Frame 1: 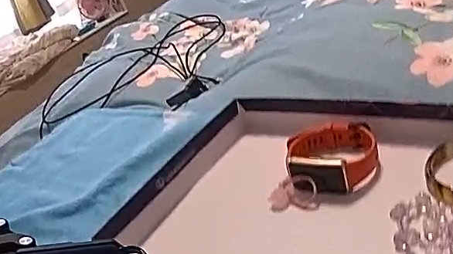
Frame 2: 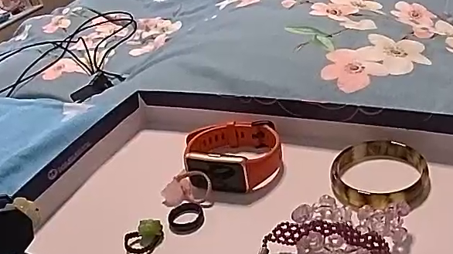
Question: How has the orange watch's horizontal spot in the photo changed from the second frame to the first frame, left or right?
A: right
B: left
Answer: A: right

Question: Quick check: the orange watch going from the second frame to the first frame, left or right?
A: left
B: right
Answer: B: right

